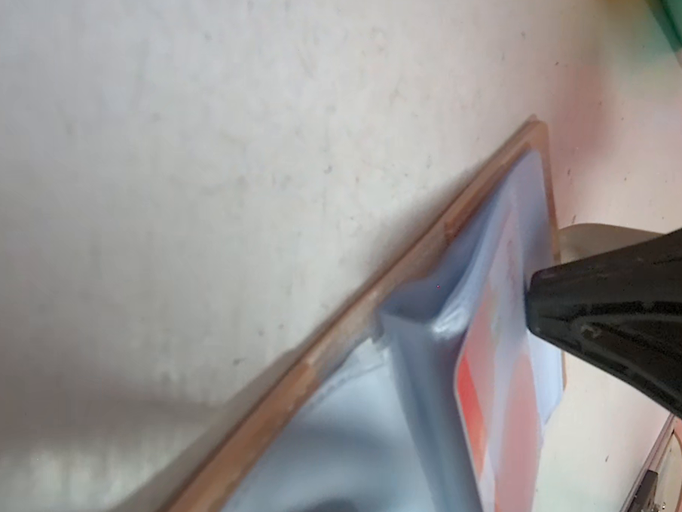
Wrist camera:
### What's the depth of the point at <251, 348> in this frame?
79 millimetres, roughly.

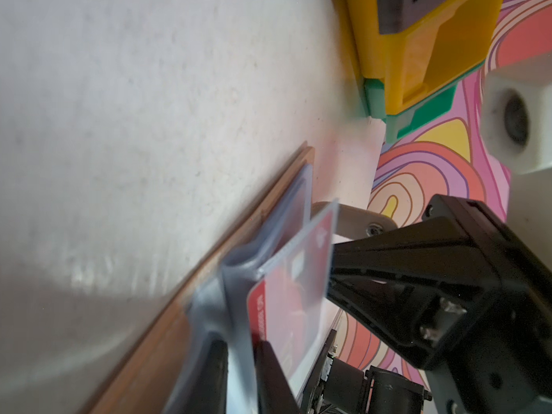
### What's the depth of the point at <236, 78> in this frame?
69 millimetres, roughly.

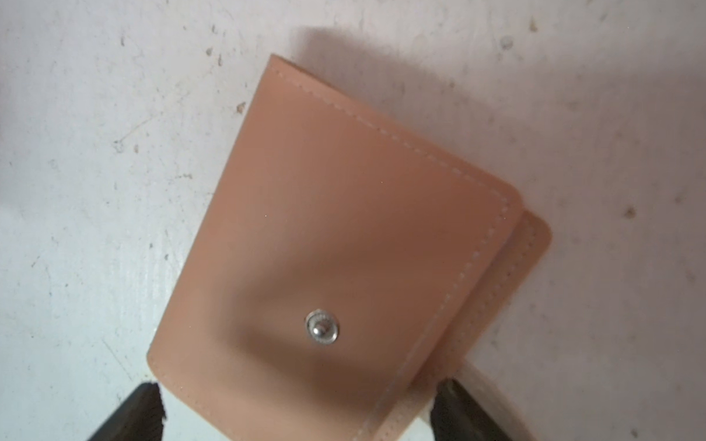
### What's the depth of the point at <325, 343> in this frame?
112 millimetres, roughly.

